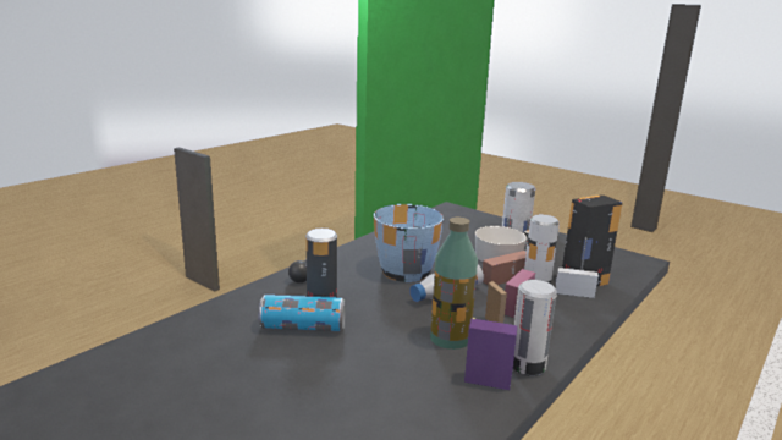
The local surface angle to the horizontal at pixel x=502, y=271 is 90 deg.
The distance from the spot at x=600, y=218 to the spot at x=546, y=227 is 10.2 centimeters.
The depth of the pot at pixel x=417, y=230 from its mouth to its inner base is 11.6 centimeters.
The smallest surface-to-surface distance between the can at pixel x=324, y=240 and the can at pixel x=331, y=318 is 2.9 centimeters.
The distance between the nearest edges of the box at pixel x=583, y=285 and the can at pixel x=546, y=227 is 1.3 centimeters.
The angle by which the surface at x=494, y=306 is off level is 89 deg.
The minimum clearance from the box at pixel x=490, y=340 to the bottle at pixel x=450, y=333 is 6.2 centimeters.
